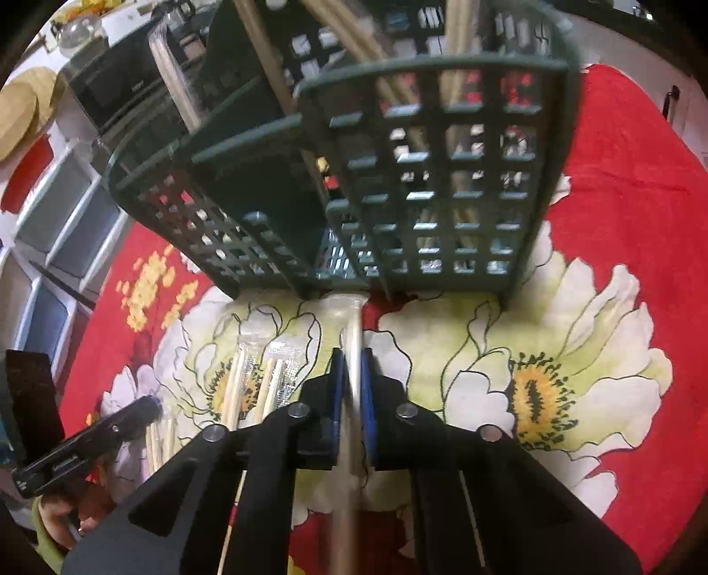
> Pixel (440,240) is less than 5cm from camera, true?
Nope
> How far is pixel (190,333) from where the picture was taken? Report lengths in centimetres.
Relative to the camera, pixel (190,333) sits at a depth of 16.8cm.
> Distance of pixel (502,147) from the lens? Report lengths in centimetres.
The range from the camera to pixel (502,147) is 5.2cm.
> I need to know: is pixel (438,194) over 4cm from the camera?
Yep
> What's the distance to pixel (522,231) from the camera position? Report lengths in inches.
Along the camera's viewing axis, pixel (522,231) is 3.0in out.
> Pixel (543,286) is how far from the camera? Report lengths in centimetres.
The camera is separated from pixel (543,286) by 10.5cm.
